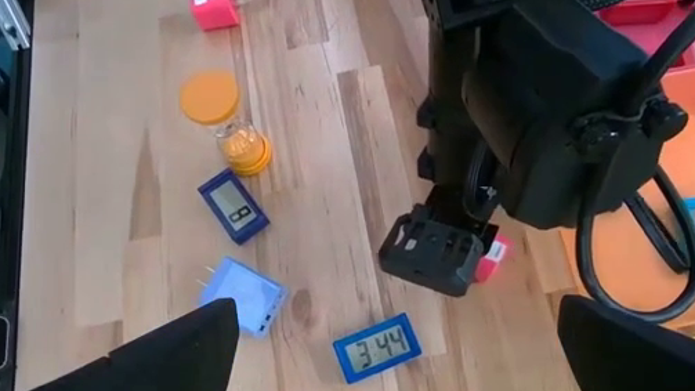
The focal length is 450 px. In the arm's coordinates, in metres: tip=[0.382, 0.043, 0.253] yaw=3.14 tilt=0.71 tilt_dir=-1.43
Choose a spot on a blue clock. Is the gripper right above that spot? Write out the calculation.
Blue clock: pixel (376, 348)
Where the gripper would land: (419, 369)
Offset right in the image ≈ -0.033 m
Offset up in the image ≈ 0.015 m
Image right, in the arm's axes = (cos(yaw), sin(yaw)) = (cos(3.14), sin(3.14)) = (-1.000, 0.002)
Image up, in the arm's axes = (-sin(yaw), cos(yaw)) = (-0.002, -1.000)
Move = offset right * image right + offset up * image up = -0.033 * (-1.000, 0.002) + 0.015 * (-0.002, -1.000) = (0.033, -0.015) m
Target = tip + move = (0.382, 0.043) + (0.033, -0.015) = (0.415, 0.028) m
Distance to move = sqrt(0.033^2 + (-0.015)^2) = 0.036 m
Lined up (within 0.02 m)? 0.036 >= 0.02, so no
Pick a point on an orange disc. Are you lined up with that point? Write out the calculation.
Orange disc: pixel (210, 91)
Where the gripper would land: (419, 369)
Offset right in the image ≈ -0.143 m
Offset up in the image ≈ 0.190 m
Image right, in the arm's axes = (cos(yaw), sin(yaw)) = (cos(3.14), sin(3.14)) = (-1.000, 0.002)
Image up, in the arm's axes = (-sin(yaw), cos(yaw)) = (-0.002, -1.000)
Move = offset right * image right + offset up * image up = -0.143 * (-1.000, 0.002) + 0.190 * (-0.002, -1.000) = (0.143, -0.190) m
Target = tip + move = (0.382, 0.043) + (0.143, -0.190) = (0.525, -0.147) m
Distance to move = sqrt(0.143^2 + (-0.190)^2) = 0.238 m
Lined up (within 0.02 m)? 0.238 >= 0.02, so no
